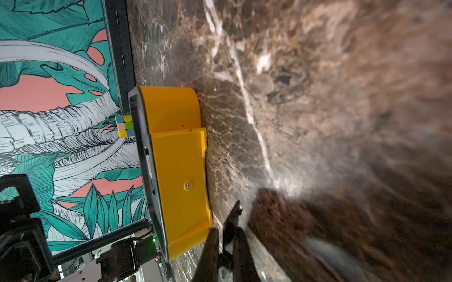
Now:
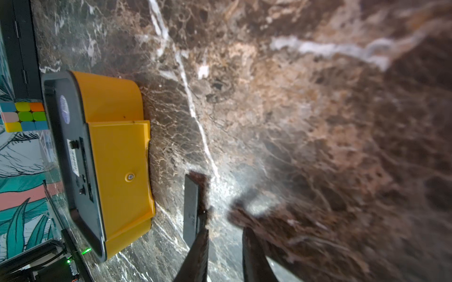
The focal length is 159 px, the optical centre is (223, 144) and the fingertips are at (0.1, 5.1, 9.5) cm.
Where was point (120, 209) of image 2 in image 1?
[179, 216]
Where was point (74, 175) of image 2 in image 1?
[150, 176]
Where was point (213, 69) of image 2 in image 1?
[277, 57]
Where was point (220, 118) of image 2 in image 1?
[288, 124]
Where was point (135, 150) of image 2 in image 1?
[192, 159]
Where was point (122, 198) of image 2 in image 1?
[181, 206]
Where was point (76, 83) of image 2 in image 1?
[142, 98]
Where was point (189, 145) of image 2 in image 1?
[246, 157]
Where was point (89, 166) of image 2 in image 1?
[153, 174]
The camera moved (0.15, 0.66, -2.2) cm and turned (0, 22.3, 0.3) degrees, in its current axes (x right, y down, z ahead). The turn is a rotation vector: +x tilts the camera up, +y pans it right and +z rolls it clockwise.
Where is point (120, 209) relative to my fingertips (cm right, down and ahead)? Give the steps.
Match in image 1: (179, 216)
Lens distortion: small
With the camera's turn undone = (179, 216) rotated by (0, -22.3, -0.3) degrees = (100, 232)
Parallax in y = 232 − 209 = 23 px
Pixels from centre = 232 − 144 = 88 px
Depth = (focal length × move down − pixels from centre × move ahead) ÷ parallax = (159 × 0.66 − 88 × (-2.2)) ÷ 23 = (104.94 − (-193.6)) ÷ 23 = 298.54 ÷ 23 = 13.0 cm
Right of the camera ≈ -8.5 cm
Down from the camera ≈ 5.0 cm
From the fingertips = (right, down, depth) − fingertips = (-8.5, 5.0, 13.0) − (0.1, 5.1, 9.5) = (-8.6, -0.1, 3.5) cm
Would the fingertips close on that exact spot? no
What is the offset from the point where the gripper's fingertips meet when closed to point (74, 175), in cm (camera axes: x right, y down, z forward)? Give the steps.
Match in image 1: (150, 176)
Lens distortion: small
With the camera's turn undone = (150, 176) rotated by (0, -22.3, -0.3) degrees = (53, 187)
Parallax in x = 53 − 74 = -21 px
Pixels from centre = 53 − 223 = -170 px
Depth = (focal length × move right − pixels from centre × move ahead) ÷ parallax = (159 × 0.15 − (-170) × (-2.2)) ÷ (-21) = (23.85 − 374) ÷ (-21) = -350.15 ÷ (-21) = 16.7 cm
Right of the camera ≈ -15.8 cm
Down from the camera ≈ 3.0 cm
From the fingertips = (right, down, depth) − fingertips = (-15.8, 3.0, 16.7) − (0.1, 5.1, 9.5) = (-15.9, -2.1, 7.2) cm
Would the fingertips close on that exact spot? no
